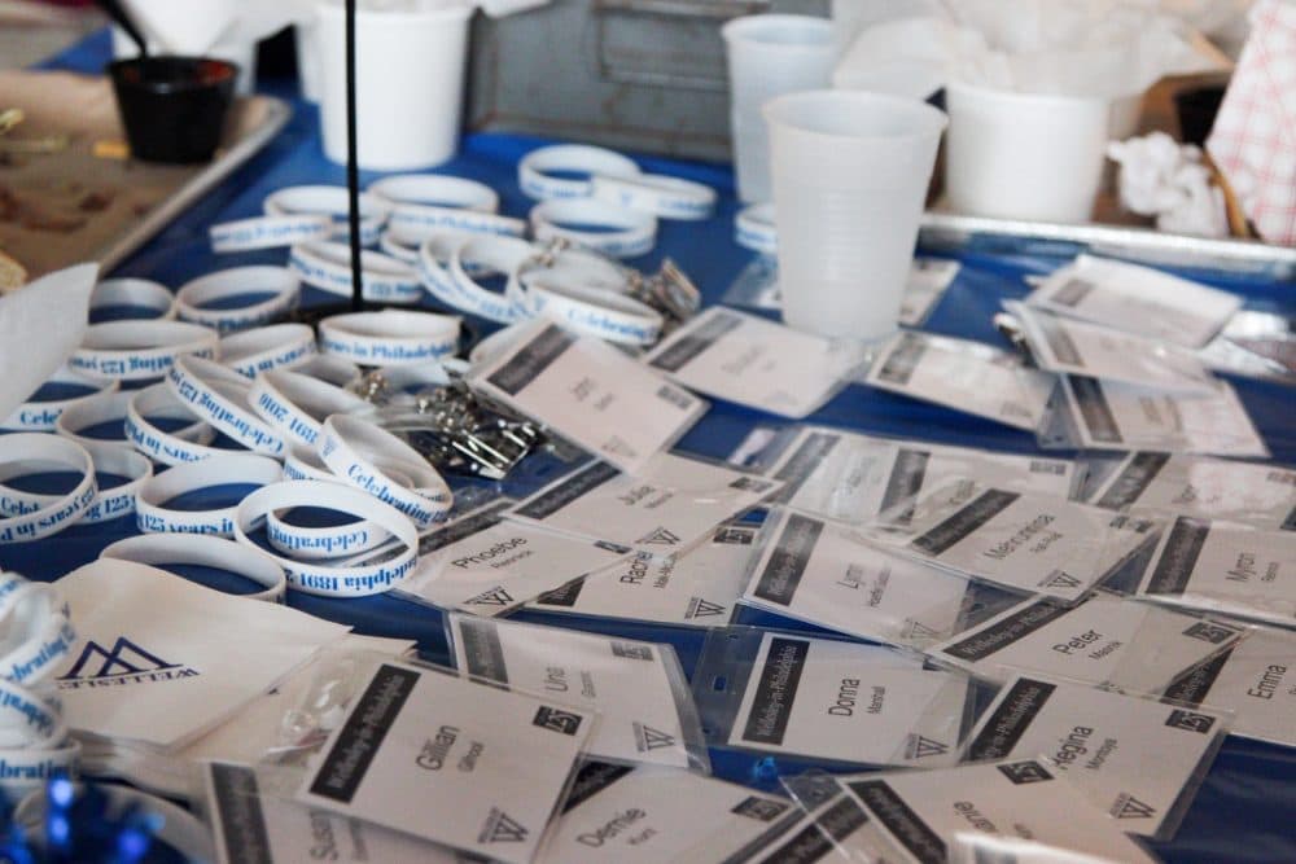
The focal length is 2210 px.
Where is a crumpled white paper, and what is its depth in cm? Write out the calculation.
Pixel: (1169, 185)
Edge pixels: (1113, 141), (1227, 235)
Apparent size = √((1227 − 1113)² + (235 − 141)²) = 148 px
Actual size ≈ 6.4 cm
Distance from the camera = focal length × actual size ÷ apparent size = 2210 × 6.4 ÷ 148 = 95.6 cm
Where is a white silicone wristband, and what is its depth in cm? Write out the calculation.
Pixel: (204, 558)
Edge pixels: (109, 545), (285, 578)
Apparent size = √((285 − 109)² + (578 − 545)²) = 179 px
Actual size ≈ 5.7 cm
Distance from the camera = focal length × actual size ÷ apparent size = 2210 × 5.7 ÷ 179 = 70.4 cm
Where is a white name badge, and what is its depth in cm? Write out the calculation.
Pixel: (1087, 644)
Edge pixels: (924, 649), (1235, 641)
Apparent size = √((1235 − 924)² + (649 − 641)²) = 311 px
Actual size ≈ 9.7 cm
Distance from the camera = focal length × actual size ÷ apparent size = 2210 × 9.7 ÷ 311 = 68.9 cm
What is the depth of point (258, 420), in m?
0.76
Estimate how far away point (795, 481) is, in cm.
76.8
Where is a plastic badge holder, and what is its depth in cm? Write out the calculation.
Pixel: (885, 469)
Edge pixels: (730, 459), (1082, 477)
Apparent size = √((1082 − 730)² + (477 − 459)²) = 352 px
Actual size ≈ 12.4 cm
Distance from the camera = focal length × actual size ÷ apparent size = 2210 × 12.4 ÷ 352 = 77.9 cm
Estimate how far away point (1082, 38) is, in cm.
94.2
